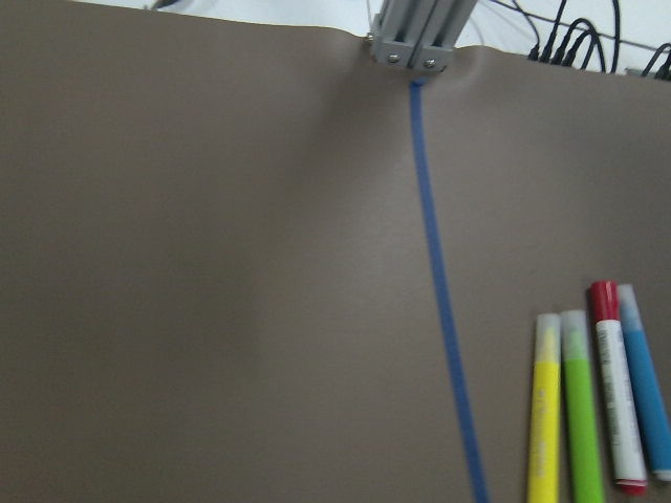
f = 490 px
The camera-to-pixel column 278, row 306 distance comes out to 14 in.
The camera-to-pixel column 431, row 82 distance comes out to 17 in.
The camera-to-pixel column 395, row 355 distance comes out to 14 in.
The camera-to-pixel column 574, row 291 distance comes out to 15 in.
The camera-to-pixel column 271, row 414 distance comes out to 13 in.
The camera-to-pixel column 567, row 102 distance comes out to 17 in.
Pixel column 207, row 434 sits 13 in from the camera.
